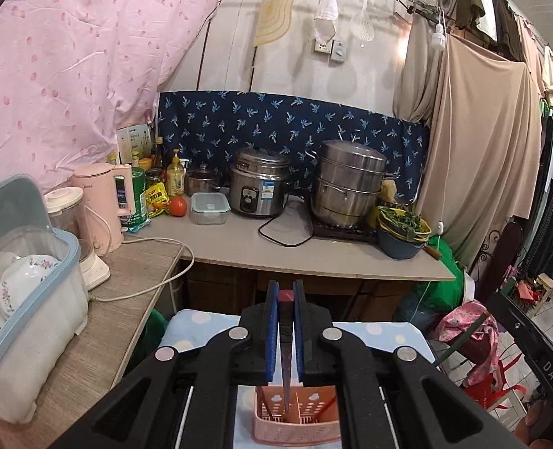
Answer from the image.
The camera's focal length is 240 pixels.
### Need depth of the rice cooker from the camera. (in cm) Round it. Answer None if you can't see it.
93 centimetres.

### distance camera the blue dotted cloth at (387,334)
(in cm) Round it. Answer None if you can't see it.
55 centimetres.

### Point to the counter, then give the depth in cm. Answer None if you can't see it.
(323,251), 85 centimetres

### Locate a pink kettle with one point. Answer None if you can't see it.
(104,200)

